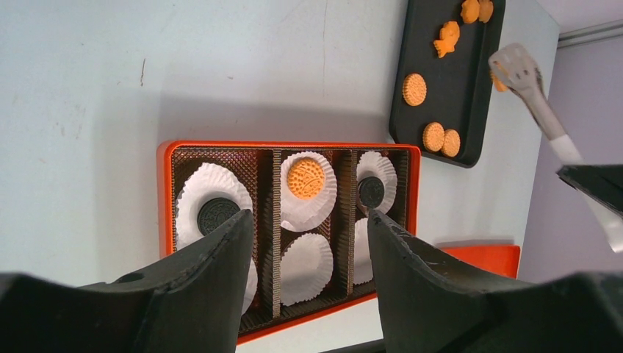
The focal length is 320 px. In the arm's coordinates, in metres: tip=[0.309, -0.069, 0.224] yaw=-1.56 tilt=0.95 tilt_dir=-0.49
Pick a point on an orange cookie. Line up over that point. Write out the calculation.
Orange cookie: at (305, 173)
Going straight down, the gripper lands at: (201, 181)
Gap right in the image ≈ 0.123 m
Gap up in the image ≈ 0.003 m
Image right, in the arm's axes = (cos(yaw), sin(yaw)) = (cos(-1.56), sin(-1.56)) = (0.011, -1.000)
Image up, in the arm's axes = (-sin(yaw), cos(yaw)) = (1.000, 0.011)
Move = gap right × image right + gap up × image up = 0.123 × (0.011, -1.000) + 0.003 × (1.000, 0.011) = (0.004, -0.123) m
Goal = tip + move = (0.309, -0.069) + (0.004, -0.123) = (0.313, -0.192) m
Length of the move = √(0.004² + (-0.123)²) = 0.123 m
Lined up before the move (within 0.02 m)? 0.123 ≥ 0.02, so no
